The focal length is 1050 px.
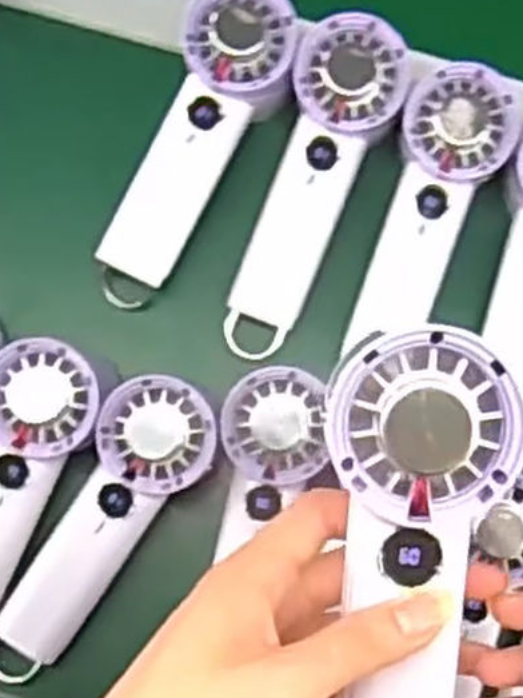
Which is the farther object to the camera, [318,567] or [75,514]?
[75,514]

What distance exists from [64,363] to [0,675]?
0.607 ft

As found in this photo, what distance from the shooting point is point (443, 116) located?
0.600m

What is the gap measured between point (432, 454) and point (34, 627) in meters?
0.354

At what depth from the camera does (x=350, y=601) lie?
346 mm

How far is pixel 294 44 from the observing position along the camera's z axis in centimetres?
61.1

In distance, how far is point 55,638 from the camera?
23.42 inches

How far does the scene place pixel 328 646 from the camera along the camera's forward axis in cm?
32.3

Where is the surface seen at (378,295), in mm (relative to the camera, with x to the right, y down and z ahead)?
(69, -31, 619)

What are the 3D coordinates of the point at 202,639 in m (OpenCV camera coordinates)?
(-0.019, 0.092, 0.327)

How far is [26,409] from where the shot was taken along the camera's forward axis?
577mm

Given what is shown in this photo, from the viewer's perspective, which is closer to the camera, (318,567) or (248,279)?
(318,567)

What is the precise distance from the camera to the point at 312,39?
2.000ft

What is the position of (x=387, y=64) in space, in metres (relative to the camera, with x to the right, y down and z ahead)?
(0.071, -0.158, 0.604)

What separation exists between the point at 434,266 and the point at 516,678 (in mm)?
307

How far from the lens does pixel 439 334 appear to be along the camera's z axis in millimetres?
325

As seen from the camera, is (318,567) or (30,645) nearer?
(318,567)

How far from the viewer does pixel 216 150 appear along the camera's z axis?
62.2 centimetres

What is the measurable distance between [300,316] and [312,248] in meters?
0.040

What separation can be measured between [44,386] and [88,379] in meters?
0.024

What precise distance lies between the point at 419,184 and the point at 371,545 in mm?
319
